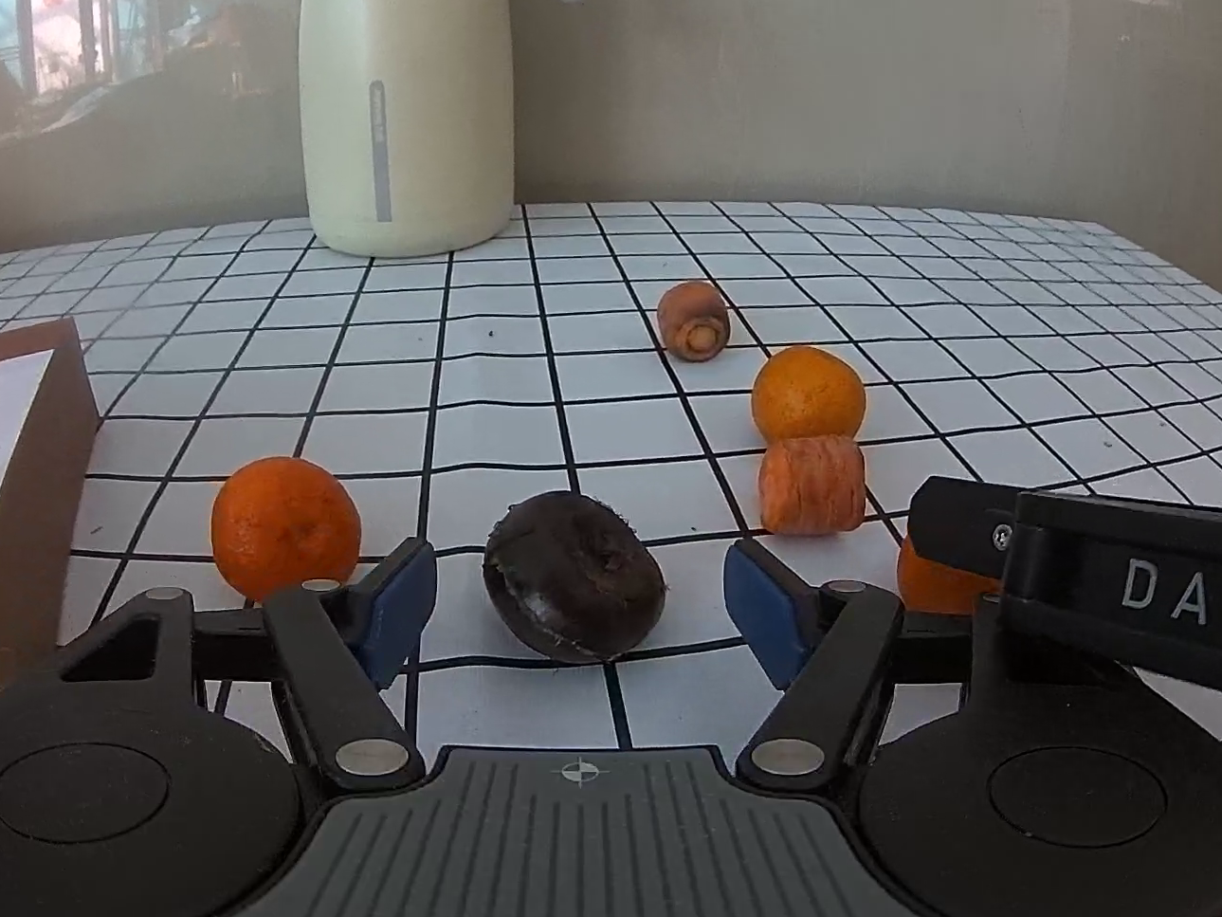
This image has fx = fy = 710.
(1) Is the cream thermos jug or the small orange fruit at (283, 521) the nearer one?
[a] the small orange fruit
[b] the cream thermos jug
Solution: a
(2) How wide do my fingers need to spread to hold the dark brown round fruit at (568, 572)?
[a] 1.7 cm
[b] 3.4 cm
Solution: b
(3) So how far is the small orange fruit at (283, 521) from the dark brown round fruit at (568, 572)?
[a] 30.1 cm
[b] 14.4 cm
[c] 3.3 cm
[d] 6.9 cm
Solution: d
